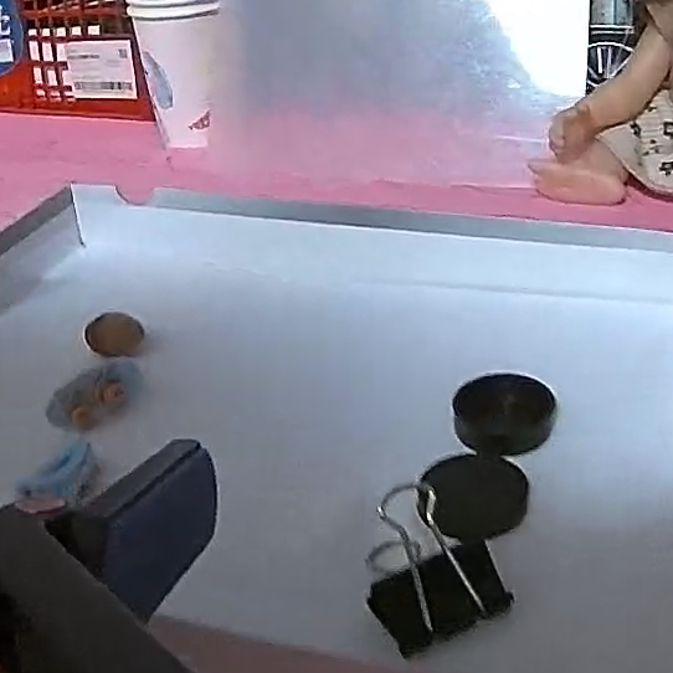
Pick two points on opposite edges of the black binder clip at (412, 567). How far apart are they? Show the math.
Real span: about 2.8 cm
Edge pixels: (369, 589), (465, 542)
Span in the image = sqrt((465 - 369)^2 + (589 - 542)^2) = 107 px
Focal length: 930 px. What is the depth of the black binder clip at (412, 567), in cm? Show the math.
Depth = focal length * real span / span in the image = 930 * 2.8 / 107 = 24.3 cm
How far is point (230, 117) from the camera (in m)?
0.548
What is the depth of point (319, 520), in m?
0.268
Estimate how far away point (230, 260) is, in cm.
41.4
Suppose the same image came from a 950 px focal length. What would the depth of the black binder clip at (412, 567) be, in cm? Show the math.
Depth = focal length * real span / span in the image = 950 * 2.8 / 107 = 24.9 cm
